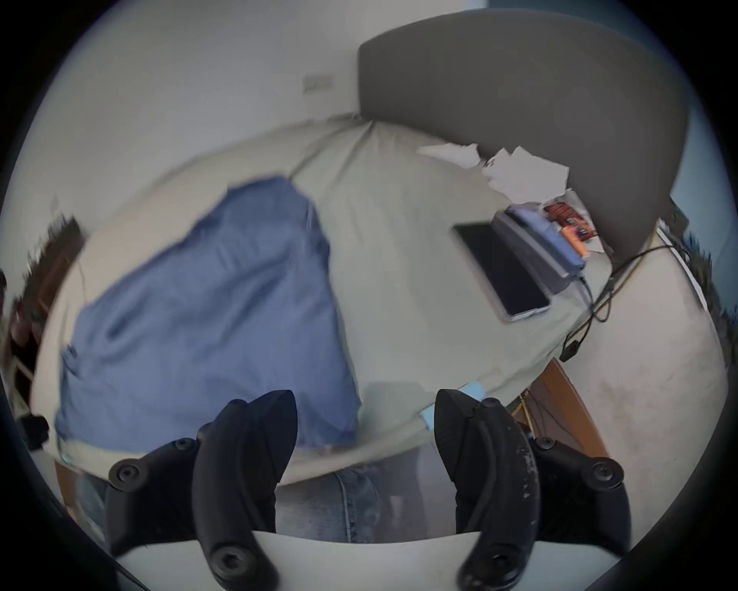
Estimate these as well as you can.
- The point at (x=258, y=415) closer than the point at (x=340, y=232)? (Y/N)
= Y.
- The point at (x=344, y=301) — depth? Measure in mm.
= 215
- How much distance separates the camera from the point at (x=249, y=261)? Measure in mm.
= 247
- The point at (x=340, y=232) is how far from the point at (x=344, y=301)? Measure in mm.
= 111
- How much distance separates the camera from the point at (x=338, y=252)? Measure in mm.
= 257
